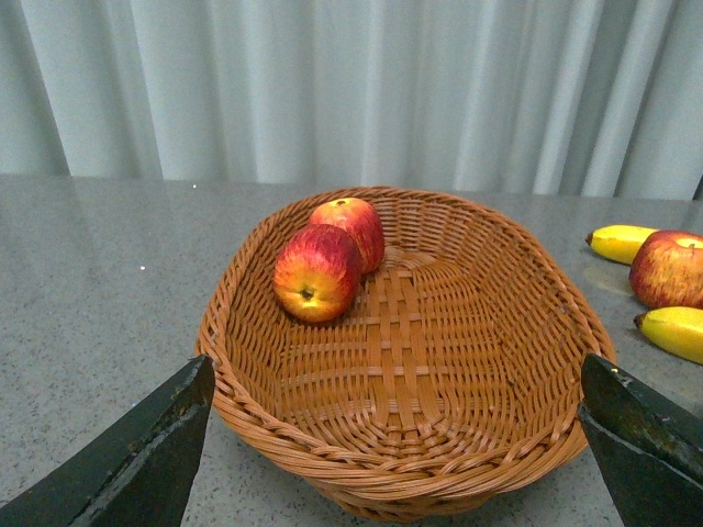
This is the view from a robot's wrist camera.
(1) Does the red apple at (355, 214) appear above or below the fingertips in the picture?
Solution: In the picture, the red apple at (355, 214) is above the fingertips.
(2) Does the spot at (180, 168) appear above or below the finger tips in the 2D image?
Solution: In the 2D image, the spot at (180, 168) is above the finger tips.
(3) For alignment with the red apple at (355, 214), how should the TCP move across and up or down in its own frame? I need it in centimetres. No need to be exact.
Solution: The sideways and vertical offset from the gripper's axis to the red apple at (355, 214) is 1 centimetre to the left and 8 centimetres down.
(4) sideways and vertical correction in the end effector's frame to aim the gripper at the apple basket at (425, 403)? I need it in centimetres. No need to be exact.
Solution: The gripper should go 4 centimetres to the right and 14 centimetres down.
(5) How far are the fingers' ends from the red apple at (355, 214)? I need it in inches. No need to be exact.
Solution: Looks like 11 inches.
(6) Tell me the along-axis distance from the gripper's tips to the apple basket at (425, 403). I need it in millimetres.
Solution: Roughly 119 millimetres ahead of the tips.
